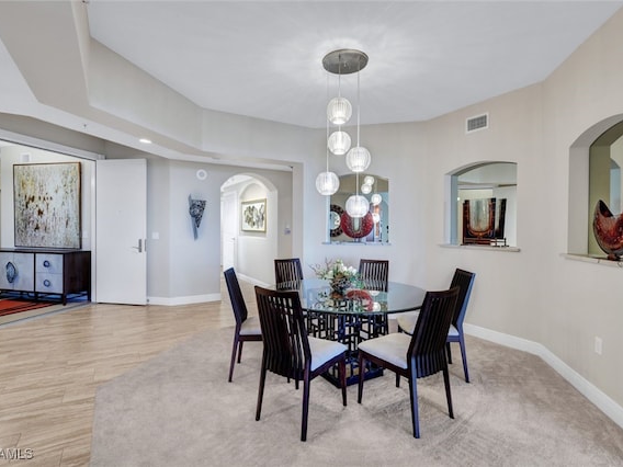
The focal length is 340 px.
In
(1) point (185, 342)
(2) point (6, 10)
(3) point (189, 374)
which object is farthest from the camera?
(1) point (185, 342)

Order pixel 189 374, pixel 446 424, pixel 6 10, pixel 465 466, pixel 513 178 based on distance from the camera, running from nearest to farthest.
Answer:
pixel 6 10 → pixel 465 466 → pixel 446 424 → pixel 189 374 → pixel 513 178

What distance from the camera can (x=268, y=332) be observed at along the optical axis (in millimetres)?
2335

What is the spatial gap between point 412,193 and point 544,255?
68.6 inches

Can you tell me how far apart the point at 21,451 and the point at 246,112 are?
3775mm

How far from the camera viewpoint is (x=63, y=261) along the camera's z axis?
5279mm

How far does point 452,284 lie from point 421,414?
133 centimetres

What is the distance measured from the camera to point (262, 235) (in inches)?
293

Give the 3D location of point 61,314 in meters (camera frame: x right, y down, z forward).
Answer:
(-3.54, 1.14, 4.85)

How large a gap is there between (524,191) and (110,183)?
224 inches

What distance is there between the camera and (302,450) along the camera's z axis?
199 centimetres

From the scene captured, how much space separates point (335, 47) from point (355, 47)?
0.54ft

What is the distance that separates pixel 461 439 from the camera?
82.4 inches

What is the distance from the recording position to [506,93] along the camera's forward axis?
3.71 m

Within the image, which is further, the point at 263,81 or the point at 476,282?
the point at 476,282

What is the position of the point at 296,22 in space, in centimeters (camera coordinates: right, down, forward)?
(-10, -147, 241)

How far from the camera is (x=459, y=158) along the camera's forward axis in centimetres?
418

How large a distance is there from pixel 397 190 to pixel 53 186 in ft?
18.7

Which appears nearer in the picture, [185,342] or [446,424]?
[446,424]

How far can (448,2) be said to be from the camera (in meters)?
2.20

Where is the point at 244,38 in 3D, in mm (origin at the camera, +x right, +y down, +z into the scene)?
(-515, -1483, 2622)

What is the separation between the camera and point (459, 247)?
165 inches

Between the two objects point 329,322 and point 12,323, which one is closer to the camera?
point 329,322
